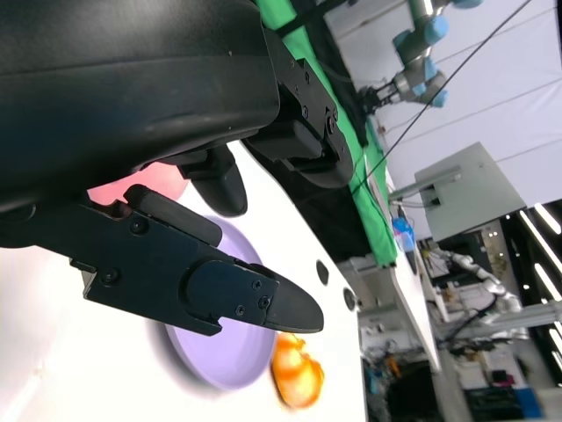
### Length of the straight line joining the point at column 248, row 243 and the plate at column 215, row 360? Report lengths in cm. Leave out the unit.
17.3

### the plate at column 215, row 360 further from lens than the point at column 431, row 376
No.

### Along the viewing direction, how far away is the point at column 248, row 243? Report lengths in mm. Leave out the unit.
504

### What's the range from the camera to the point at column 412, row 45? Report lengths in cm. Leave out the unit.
116.1

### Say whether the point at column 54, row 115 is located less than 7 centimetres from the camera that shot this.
Yes.

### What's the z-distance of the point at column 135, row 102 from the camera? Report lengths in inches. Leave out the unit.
2.5

